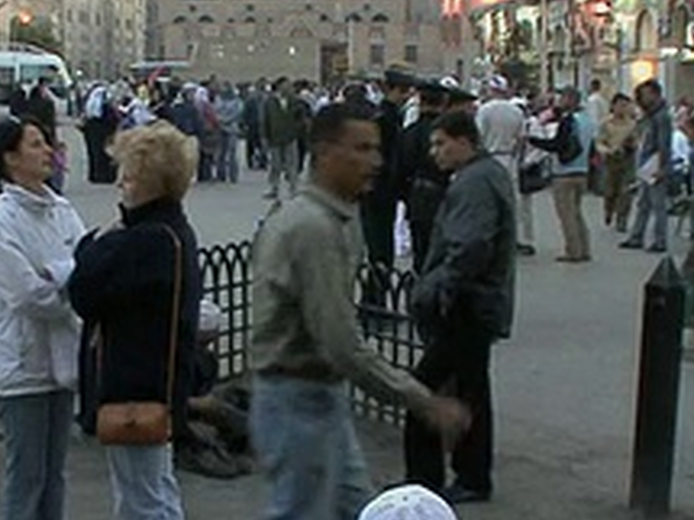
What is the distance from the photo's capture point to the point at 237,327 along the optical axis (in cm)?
1043

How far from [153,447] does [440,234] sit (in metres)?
2.39

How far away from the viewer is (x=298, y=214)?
16.9ft

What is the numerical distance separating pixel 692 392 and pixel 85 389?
548 cm

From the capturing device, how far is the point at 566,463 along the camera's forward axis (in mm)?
8673

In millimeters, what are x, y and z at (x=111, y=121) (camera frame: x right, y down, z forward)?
(-3834, -2256, 26125)

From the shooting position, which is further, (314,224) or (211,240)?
(211,240)

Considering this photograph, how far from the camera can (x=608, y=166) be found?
67.7ft

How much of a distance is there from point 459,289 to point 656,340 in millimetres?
1009

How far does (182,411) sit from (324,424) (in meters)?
0.60

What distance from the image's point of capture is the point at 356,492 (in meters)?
5.37

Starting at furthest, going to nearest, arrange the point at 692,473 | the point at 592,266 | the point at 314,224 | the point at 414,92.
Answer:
the point at 592,266, the point at 414,92, the point at 692,473, the point at 314,224

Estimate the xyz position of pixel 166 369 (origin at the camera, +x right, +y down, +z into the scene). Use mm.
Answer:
(-597, 362, 5315)

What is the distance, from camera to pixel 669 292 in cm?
752

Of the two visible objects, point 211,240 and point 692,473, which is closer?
point 692,473

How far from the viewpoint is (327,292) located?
5.07m

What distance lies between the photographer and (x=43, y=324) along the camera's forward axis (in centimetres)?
591

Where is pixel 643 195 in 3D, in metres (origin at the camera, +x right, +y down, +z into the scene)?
(3.26, -0.71, 18.03)

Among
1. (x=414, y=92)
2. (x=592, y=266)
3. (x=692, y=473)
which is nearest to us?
(x=692, y=473)

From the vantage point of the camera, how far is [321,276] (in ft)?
16.7

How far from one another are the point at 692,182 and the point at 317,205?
12.1 meters

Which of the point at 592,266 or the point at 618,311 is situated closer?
the point at 618,311

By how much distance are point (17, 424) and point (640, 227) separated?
13193 millimetres
